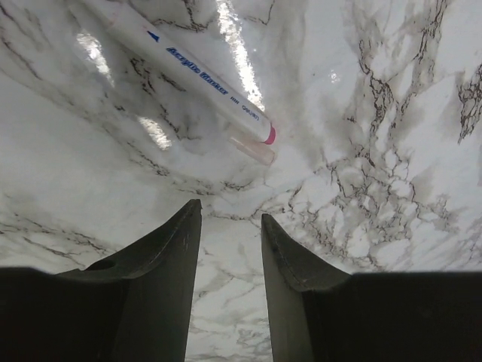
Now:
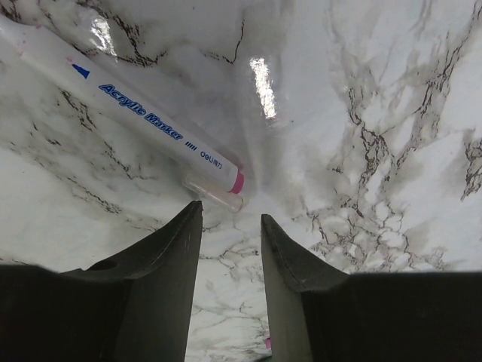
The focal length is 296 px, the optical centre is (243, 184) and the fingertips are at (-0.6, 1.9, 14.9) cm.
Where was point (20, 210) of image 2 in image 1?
[84, 178]
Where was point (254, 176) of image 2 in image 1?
[283, 130]
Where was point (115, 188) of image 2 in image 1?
[165, 150]
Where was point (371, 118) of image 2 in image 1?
[378, 66]
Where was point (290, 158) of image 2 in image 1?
[312, 110]
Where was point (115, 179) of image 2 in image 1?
[166, 141]
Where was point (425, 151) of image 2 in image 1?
[425, 96]
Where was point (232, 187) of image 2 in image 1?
[267, 138]
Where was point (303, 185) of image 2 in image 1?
[322, 137]
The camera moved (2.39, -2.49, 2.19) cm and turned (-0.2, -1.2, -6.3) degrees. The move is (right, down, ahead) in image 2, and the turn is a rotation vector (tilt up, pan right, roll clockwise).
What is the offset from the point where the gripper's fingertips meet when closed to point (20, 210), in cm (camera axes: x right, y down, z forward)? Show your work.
Match in image 1: (84, 178)
Lens distortion: small
Without the rotation = (84, 178) rotated by (0.2, 1.2, 6.3) degrees = (94, 160)
Shift in x = 94 - 20 = 74 px
Pixels from centre = 94 - 243 = -149 px
Depth = (focal length * move right - pixels from centre * move ahead) / shift = (296 * 2.39 - (-149) * 2.19) / 74 = (707.44 - (-326.31)) / 74 = 1033.75 / 74 = 14.0 cm
Right of the camera = (x - centre x) * depth / focal length = (20 - 243) * 14.0 / 296 = -10.5 cm
Down from the camera = (y - centre y) * depth / focal length = (210 - 184) * 14.0 / 296 = 1.2 cm
Offset = (right, down, depth) - fingertips = (-10.5, 1.2, 14.0) - (-0.6, 1.9, 14.9) = (-9.9, -0.7, -0.9) cm
Would the fingertips close on that exact spot? no
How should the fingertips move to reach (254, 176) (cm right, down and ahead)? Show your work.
Match in image 1: (283, 130)
Lens distortion: small
Without the rotation = (283, 130) rotated by (0.2, 1.2, 6.3) degrees = (295, 134)
Shift in y = 134 - 176 = -42 px
Pixels from centre = 134 - 184 = -50 px
Depth = (focal length * move down - pixels from centre * move ahead) / shift = (296 * (-2.49) - (-50) * 2.19) / (-42) = (-737.04 - (-109.5)) / (-42) = -627.54 / (-42) = 14.9 cm
Right of the camera = (x - centre x) * depth / focal length = (254 - 243) * 14.9 / 296 = 0.6 cm
Down from the camera = (y - centre y) * depth / focal length = (176 - 184) * 14.9 / 296 = -0.4 cm
Offset = (right, down, depth) - fingertips = (0.6, -0.4, 14.9) - (-0.6, 1.9, 14.9) = (1.2, -2.3, 0.0) cm
Would the fingertips close on that exact spot? no
